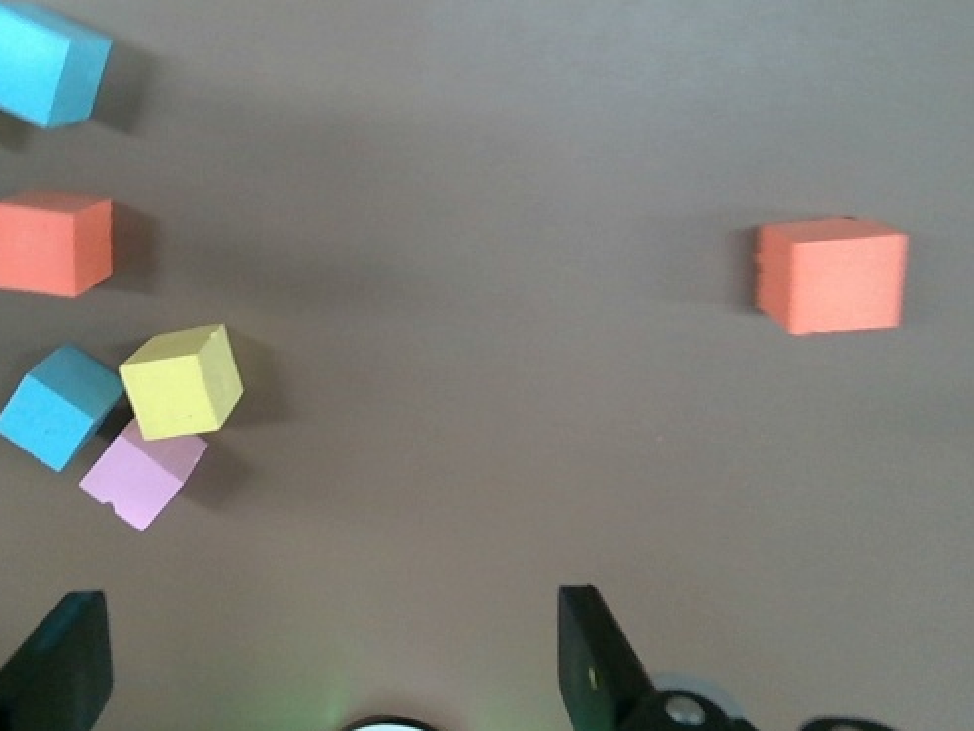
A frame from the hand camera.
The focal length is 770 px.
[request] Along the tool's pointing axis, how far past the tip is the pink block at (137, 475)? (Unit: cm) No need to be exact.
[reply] about 39 centimeters
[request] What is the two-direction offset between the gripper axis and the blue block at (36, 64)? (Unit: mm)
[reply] 205 millimeters left; 182 millimeters up
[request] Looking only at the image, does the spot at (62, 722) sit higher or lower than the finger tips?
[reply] lower
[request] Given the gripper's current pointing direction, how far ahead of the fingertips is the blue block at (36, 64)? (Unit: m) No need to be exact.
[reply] about 0.34 meters
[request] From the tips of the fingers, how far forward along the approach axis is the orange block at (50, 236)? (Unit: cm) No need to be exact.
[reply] about 36 centimeters
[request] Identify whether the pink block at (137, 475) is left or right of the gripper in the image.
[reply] left
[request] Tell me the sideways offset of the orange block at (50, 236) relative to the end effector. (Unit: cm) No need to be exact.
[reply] 21 centimeters left
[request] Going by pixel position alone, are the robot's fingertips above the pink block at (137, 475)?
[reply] no
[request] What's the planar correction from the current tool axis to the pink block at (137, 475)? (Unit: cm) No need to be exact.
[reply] 17 centimeters left; 10 centimeters down
